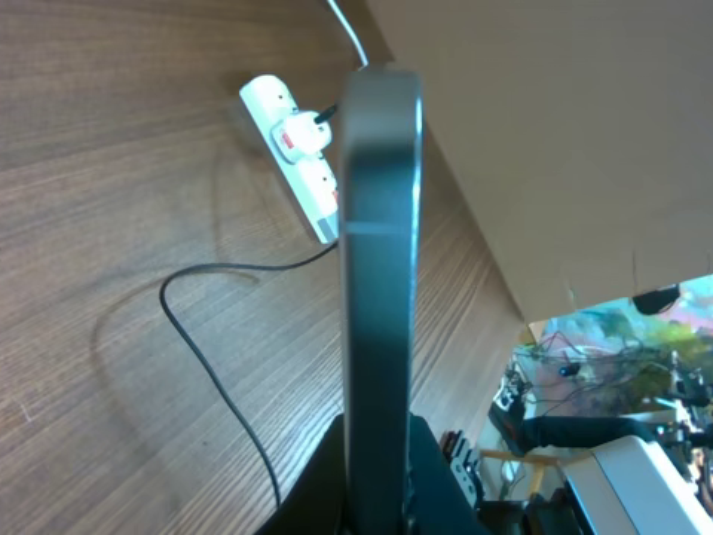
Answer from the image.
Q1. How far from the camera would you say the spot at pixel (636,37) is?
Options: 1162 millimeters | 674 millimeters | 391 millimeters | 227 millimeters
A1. 674 millimeters

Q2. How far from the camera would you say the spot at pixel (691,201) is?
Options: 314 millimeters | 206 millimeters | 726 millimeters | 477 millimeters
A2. 726 millimeters

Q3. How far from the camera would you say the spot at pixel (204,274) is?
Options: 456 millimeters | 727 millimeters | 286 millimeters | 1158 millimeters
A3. 456 millimeters

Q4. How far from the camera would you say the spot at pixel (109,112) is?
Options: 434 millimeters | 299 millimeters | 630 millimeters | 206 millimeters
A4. 434 millimeters

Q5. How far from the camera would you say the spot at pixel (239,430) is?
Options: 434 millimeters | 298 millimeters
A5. 434 millimeters

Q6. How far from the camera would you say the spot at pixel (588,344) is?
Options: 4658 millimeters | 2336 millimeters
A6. 2336 millimeters

